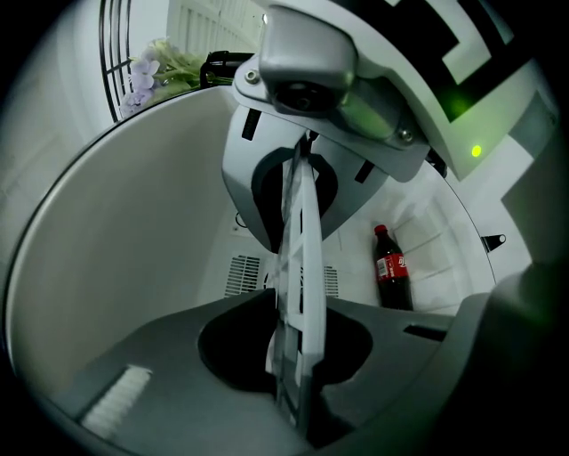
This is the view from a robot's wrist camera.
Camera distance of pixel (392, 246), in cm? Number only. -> 24
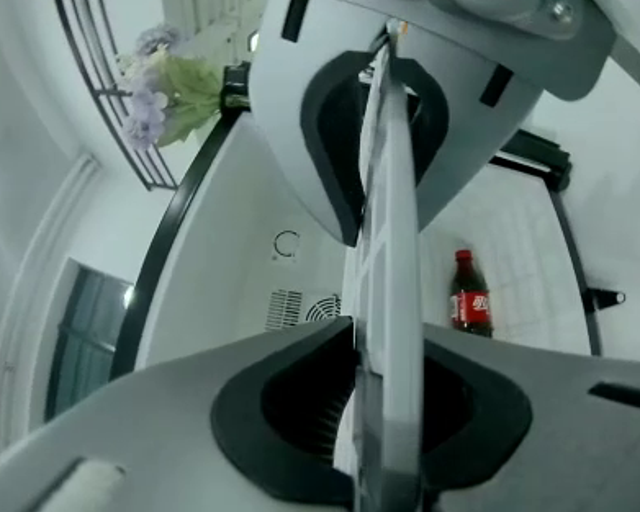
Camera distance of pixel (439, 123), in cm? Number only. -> 8
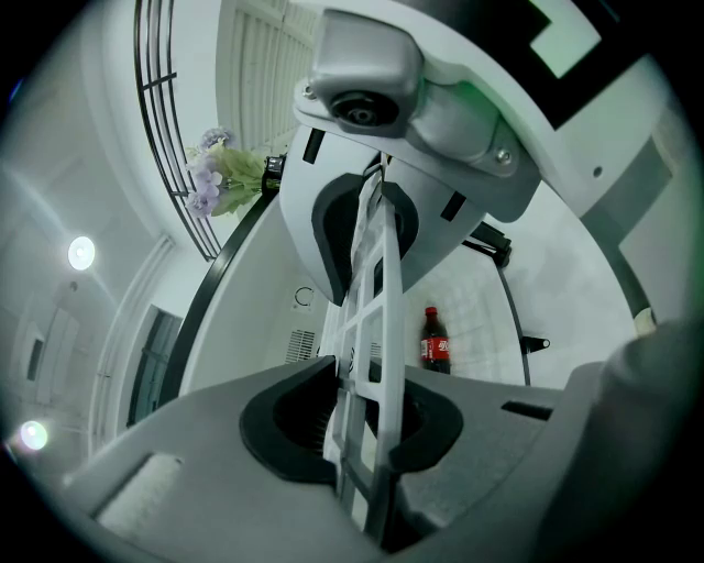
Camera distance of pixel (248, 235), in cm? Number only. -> 17
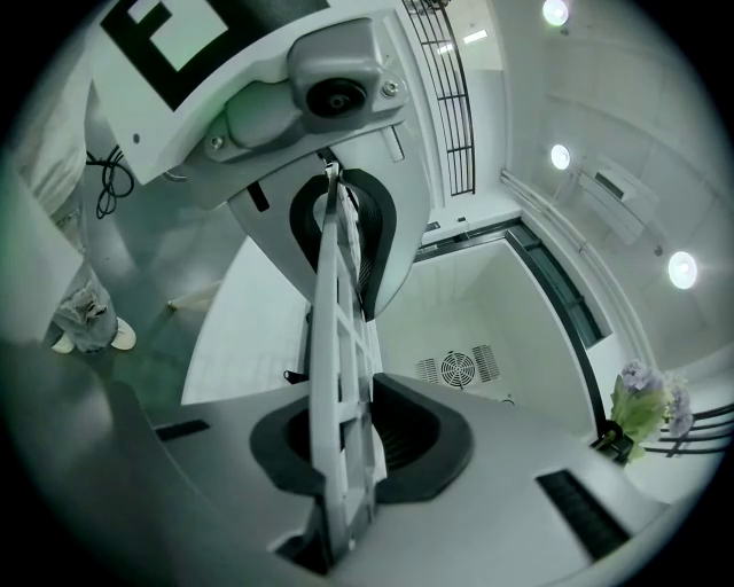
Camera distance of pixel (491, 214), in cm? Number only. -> 345
